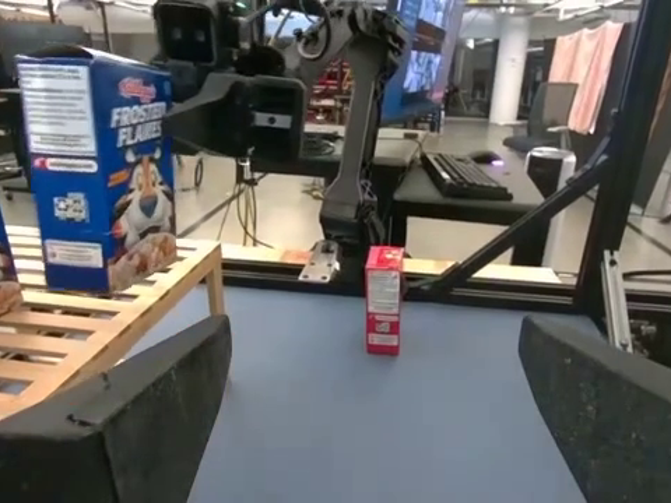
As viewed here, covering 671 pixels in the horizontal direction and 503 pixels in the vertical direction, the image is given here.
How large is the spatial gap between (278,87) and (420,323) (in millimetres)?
415

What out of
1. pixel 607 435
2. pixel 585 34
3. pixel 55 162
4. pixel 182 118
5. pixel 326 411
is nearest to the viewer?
pixel 607 435

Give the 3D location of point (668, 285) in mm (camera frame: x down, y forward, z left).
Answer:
(56, 725, -540)

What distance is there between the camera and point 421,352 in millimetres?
574

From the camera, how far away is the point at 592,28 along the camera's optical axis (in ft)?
15.003

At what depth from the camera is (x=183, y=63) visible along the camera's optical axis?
13.35 inches

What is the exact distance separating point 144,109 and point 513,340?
53.1 cm

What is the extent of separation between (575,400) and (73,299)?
1.128 feet

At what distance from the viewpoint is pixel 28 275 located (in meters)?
0.370

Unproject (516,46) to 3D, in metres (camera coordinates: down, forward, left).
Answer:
(-2.078, 4.580, -1.835)

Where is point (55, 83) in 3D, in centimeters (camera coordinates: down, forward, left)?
(-8.1, 21.7, 13.5)

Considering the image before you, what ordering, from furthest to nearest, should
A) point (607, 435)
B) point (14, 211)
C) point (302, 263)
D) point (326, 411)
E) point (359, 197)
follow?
point (14, 211), point (302, 263), point (359, 197), point (326, 411), point (607, 435)

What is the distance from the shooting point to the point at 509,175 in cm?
127.4

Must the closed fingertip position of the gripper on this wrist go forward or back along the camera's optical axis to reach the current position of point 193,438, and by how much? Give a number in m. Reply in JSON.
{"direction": "back", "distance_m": 0.024}

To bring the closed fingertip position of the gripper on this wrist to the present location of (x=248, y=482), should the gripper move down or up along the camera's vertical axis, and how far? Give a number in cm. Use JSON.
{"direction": "down", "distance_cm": 17.9}

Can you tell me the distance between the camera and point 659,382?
0.070 metres

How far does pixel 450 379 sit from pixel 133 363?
0.495 metres

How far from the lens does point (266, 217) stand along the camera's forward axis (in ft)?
11.248

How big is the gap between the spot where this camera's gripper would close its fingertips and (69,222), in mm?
206

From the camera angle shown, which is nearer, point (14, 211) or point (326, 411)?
point (326, 411)

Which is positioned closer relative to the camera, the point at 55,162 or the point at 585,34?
the point at 55,162

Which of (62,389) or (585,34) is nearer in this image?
(62,389)

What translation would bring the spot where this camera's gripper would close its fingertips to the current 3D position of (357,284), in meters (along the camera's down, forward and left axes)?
(0.032, 0.605, -0.023)

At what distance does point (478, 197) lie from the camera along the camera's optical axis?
1047mm

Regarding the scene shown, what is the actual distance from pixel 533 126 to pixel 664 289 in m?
4.603

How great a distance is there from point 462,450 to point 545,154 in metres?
1.402

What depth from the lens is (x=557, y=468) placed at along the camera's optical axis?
0.406 m
